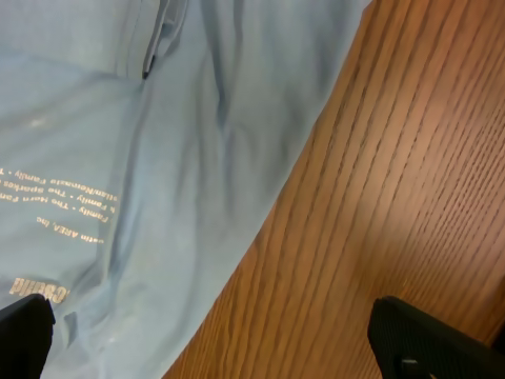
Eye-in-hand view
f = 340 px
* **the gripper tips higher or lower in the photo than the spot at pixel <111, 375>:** higher
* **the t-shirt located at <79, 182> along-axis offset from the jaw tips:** 5.5in
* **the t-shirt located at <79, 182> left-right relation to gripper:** left
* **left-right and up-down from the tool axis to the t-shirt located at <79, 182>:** left by 3.6in; down by 0.9in
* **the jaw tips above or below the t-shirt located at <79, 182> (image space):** below
